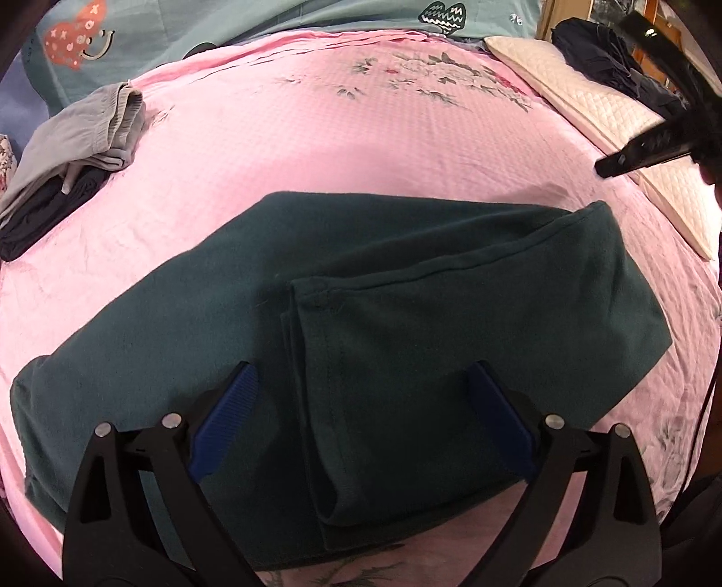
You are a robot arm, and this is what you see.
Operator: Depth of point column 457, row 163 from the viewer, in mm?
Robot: 196 mm
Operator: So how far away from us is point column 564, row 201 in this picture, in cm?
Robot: 18.7 cm
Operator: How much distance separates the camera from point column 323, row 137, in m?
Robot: 0.202 m
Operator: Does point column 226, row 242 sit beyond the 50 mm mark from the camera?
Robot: Yes
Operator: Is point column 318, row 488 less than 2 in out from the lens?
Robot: No
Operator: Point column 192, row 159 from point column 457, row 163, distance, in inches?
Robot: 8.7 in
